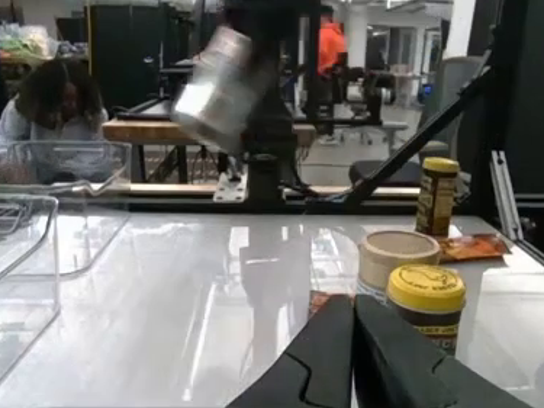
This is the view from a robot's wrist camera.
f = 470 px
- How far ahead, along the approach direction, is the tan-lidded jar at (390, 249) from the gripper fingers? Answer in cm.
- 22.9 cm.
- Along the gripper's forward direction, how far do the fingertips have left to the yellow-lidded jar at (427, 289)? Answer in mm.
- Estimated 159 mm.
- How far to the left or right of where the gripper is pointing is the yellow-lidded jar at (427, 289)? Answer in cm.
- Looks like 5.9 cm right.
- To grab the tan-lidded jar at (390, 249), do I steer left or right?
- Hmm, right.
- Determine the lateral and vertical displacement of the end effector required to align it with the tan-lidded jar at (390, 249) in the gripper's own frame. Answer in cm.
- It's 4.7 cm right and 7.3 cm down in the gripper's frame.
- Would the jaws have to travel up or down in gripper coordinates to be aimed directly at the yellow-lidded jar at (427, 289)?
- Go down.
